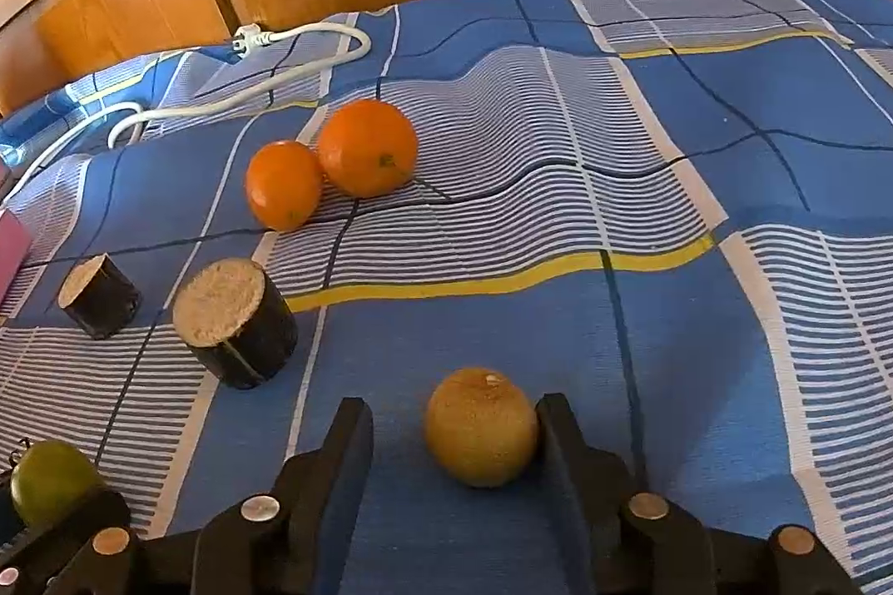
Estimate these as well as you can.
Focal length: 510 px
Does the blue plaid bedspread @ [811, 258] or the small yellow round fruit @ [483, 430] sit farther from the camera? blue plaid bedspread
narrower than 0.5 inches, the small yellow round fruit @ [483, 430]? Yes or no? No.
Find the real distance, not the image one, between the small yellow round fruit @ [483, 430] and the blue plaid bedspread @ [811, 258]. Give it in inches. 4.6
